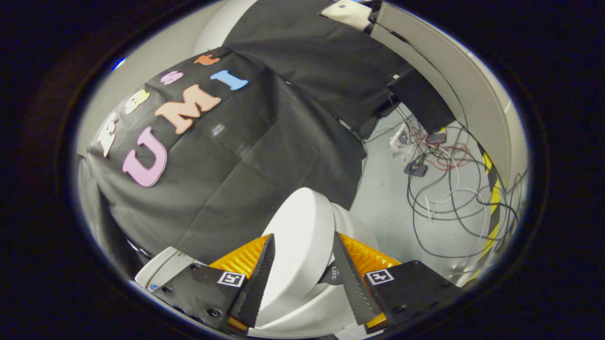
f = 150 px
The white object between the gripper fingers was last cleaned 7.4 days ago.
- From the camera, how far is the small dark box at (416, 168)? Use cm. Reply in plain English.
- The small dark box at (416, 168) is at a depth of 55.6 cm.
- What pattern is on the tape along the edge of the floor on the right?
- Yellow and black stripes
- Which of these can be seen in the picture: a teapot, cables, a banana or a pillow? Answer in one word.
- Cables
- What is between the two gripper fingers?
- A white rounded object
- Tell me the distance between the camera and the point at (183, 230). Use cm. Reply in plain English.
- The point at (183, 230) appears at a camera distance of 50.2 cm.
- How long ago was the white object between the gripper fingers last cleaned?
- It was last cleaned 7.4 days ago.
